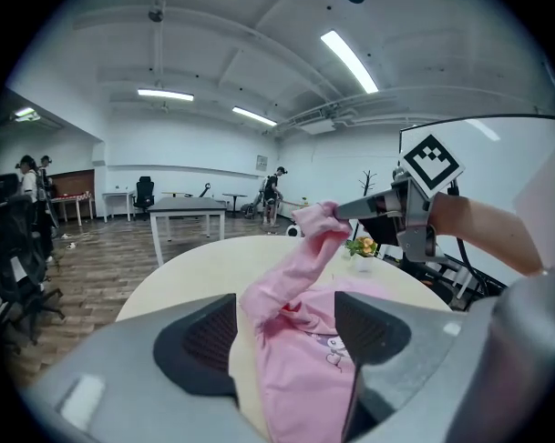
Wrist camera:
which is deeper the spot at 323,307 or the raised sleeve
spot at 323,307
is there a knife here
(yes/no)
No
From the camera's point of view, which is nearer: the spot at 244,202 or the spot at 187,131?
spot at 187,131
